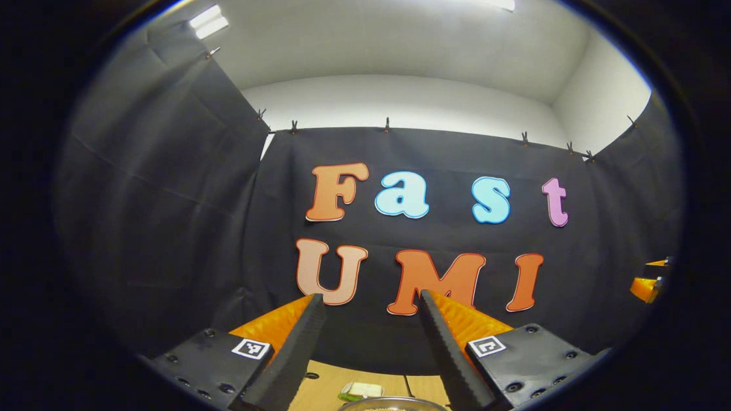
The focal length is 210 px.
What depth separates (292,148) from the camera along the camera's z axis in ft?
3.678

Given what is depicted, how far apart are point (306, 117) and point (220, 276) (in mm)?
1983

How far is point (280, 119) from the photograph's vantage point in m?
2.085

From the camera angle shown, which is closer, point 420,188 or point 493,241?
point 493,241

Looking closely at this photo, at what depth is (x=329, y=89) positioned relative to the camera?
2.102 meters

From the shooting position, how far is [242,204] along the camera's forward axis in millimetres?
877

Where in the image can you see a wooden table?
[324,387]

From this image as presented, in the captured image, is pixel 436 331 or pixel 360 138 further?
pixel 360 138

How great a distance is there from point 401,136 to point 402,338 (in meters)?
1.086

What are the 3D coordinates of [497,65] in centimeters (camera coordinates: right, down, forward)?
(147.0, -174.1, 143.2)

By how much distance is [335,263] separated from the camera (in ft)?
2.723

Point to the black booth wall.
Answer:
(158, 191)

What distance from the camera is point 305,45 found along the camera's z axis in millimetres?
1570

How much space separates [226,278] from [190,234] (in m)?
0.268

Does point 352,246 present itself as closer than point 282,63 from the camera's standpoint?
Yes

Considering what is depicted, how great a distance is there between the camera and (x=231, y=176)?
82.9 cm

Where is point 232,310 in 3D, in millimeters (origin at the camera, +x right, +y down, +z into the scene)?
(-577, 525, 660)

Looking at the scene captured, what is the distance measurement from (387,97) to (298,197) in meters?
1.738

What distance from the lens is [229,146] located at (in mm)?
815
